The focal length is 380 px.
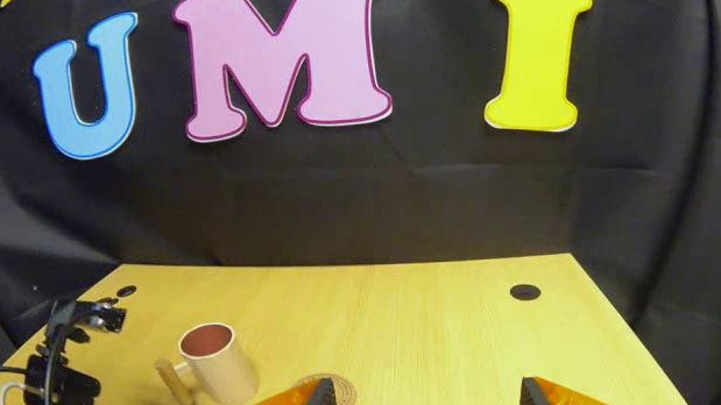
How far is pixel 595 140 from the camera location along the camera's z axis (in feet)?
1.85

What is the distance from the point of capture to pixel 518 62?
521mm

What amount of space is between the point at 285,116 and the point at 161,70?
25.6cm

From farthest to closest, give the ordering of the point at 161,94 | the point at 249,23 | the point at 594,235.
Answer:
the point at 594,235 → the point at 161,94 → the point at 249,23

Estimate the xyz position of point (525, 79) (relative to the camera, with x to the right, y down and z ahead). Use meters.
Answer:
(0.259, -0.230, 0.533)

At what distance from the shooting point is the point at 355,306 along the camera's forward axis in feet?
1.93

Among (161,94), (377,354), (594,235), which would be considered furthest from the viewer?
(594,235)

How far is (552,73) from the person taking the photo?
52.1 cm

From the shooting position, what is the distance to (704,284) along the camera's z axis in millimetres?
493

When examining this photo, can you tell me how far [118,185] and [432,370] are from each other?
0.71 metres

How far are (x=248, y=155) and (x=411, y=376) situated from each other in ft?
1.55

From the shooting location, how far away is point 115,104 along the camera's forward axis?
0.57 metres

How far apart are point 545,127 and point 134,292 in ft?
2.98

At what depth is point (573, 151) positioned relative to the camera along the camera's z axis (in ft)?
1.91

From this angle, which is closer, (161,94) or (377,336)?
(377,336)

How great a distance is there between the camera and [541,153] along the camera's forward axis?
593 mm

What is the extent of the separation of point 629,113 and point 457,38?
351 mm

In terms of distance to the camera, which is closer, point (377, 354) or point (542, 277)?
point (377, 354)

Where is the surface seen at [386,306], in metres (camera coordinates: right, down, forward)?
(0.038, 0.188, 0.575)

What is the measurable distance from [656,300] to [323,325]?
703 millimetres

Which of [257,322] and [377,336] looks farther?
[257,322]

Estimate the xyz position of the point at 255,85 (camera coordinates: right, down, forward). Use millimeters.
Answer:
(-175, -215, 568)

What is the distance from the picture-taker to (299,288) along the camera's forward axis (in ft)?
2.20
